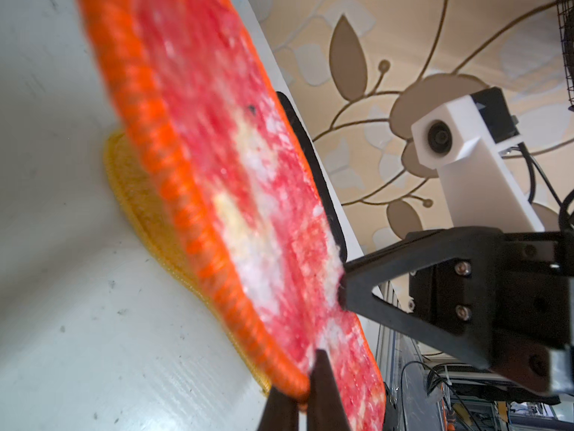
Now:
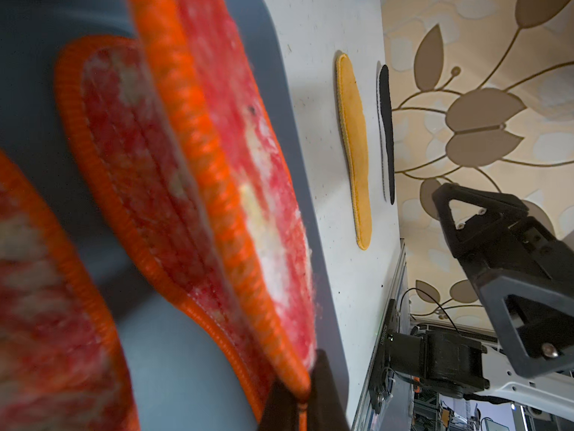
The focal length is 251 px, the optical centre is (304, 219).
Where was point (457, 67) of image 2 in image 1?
[384, 60]
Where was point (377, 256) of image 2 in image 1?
hidden
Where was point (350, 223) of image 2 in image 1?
[235, 388]
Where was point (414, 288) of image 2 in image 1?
hidden
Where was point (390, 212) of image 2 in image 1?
hidden
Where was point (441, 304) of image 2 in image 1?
hidden
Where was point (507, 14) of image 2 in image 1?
out of view
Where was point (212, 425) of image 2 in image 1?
out of view
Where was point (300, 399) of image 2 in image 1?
on the gripper
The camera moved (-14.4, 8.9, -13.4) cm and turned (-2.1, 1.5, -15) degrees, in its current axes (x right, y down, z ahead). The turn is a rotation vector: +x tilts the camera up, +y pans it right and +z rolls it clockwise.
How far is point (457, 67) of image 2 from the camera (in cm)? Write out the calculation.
Same point in image 1: (384, 60)
Lens distortion: small, but non-square pixels can throw off triangulation
Estimated depth: about 51.1 cm
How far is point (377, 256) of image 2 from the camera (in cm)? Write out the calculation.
Same point in image 1: hidden, so can't triangulate
Estimated depth: about 44.4 cm
